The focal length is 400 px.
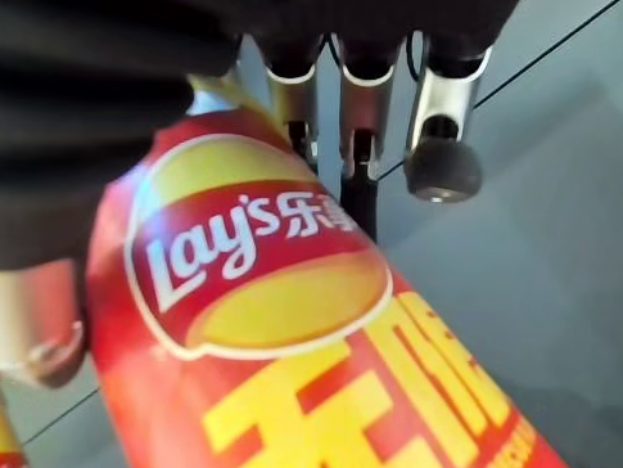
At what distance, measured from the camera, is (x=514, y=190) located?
0.24 m

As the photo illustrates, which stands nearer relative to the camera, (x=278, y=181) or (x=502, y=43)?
(x=278, y=181)

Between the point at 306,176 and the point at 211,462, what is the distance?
0.06 metres

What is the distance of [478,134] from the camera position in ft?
0.83

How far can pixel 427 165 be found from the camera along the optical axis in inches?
4.12

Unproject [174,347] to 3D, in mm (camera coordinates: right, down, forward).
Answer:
(-24, 19, 70)

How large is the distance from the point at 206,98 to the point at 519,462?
0.10 m

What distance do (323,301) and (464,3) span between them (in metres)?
0.06

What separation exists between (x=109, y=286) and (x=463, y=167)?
0.09 metres

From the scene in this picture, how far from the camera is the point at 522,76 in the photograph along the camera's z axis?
24.5 cm

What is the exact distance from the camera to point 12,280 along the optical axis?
0.212ft

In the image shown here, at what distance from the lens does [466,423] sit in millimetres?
61

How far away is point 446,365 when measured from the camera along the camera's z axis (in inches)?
2.66

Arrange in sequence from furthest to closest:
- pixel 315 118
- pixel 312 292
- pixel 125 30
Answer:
pixel 315 118 > pixel 312 292 > pixel 125 30

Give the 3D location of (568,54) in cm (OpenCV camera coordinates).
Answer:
(15.1, -10.6, 23.6)

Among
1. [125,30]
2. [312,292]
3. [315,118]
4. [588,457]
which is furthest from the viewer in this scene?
[588,457]

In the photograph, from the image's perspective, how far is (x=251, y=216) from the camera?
0.08 metres

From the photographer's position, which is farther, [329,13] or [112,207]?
[112,207]

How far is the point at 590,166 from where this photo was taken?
225mm

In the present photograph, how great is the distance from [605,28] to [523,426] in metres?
0.26

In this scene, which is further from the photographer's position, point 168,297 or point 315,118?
point 315,118

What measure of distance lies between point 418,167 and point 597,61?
20.1 centimetres

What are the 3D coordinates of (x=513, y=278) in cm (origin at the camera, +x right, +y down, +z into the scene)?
(11.9, 2.6, 23.6)
